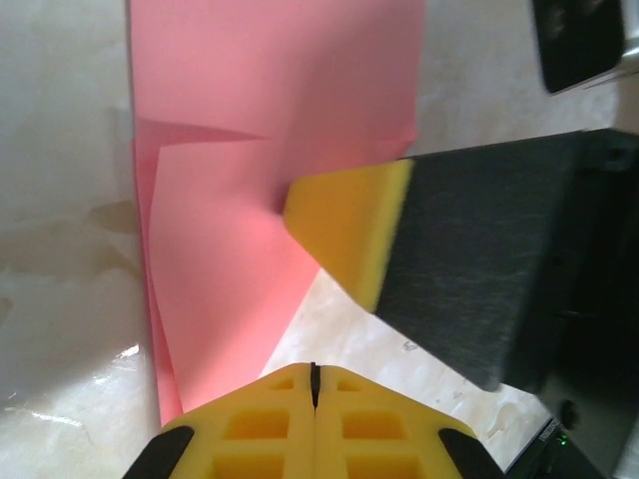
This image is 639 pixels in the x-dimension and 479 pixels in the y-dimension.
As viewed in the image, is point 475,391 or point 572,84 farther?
point 475,391

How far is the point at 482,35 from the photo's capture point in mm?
166

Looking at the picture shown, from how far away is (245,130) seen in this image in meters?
0.105

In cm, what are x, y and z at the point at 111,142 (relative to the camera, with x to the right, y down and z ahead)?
(-4.4, -2.2, 8.5)

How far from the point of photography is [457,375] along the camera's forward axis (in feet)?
0.753

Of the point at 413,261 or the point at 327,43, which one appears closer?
the point at 413,261

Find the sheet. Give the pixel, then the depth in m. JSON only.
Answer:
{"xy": [261, 120], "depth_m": 0.107}

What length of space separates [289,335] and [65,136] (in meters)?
0.087

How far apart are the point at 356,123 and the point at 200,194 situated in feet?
0.195

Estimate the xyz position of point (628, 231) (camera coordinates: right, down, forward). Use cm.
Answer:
(6.7, -0.3, 8.3)

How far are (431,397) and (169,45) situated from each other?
20.7 centimetres

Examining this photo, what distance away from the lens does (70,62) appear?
3.03 inches

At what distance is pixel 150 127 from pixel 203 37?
0.082 ft

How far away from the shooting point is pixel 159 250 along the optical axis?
0.098m

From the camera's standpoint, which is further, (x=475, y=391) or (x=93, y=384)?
(x=475, y=391)

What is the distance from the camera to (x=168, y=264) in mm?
100

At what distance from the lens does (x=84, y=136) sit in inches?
3.21

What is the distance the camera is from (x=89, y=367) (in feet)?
0.307
